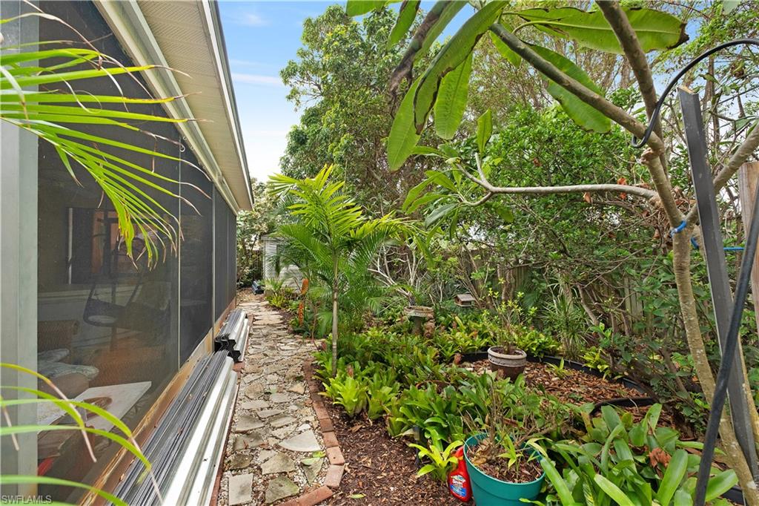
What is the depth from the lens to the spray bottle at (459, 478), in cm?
182.0
